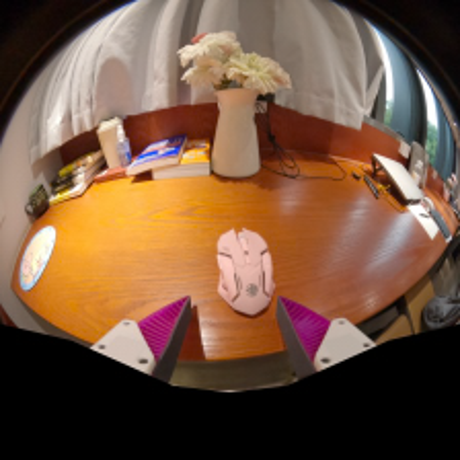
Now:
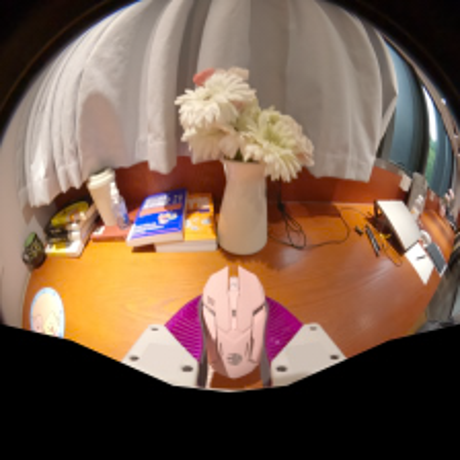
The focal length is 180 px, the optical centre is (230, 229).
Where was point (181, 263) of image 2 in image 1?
[176, 185]
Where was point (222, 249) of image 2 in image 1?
[216, 174]
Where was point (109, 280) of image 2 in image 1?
[106, 204]
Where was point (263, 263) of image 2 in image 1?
[255, 184]
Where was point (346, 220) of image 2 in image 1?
[342, 167]
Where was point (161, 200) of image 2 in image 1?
[162, 142]
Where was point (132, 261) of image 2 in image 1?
[130, 189]
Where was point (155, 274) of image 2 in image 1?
[149, 194]
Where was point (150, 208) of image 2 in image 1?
[152, 148]
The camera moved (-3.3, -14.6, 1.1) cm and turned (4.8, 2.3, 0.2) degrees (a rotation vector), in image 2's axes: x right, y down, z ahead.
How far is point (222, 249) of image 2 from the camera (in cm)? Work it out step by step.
Same point in image 1: (216, 174)
Lens distortion: small
Without the rotation = (216, 174) rotated by (-4.8, -2.3, -0.2) degrees = (209, 190)
Disparity in y = 190 - 249 = -59 px
Pixels from centre = 190 - 229 = -39 px
Depth = (focal length × move down - pixels from centre × move ahead) / disparity = (180 × (-14.6) - (-39) × 1.1) / (-59) = (-2628 - (-42.9)) / (-59) = -2585.1 / (-59) = 43.8 cm
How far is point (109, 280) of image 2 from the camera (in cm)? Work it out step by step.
Same point in image 1: (106, 204)
Lens distortion: too large to triangulate
Depth ≈ 33.4 cm
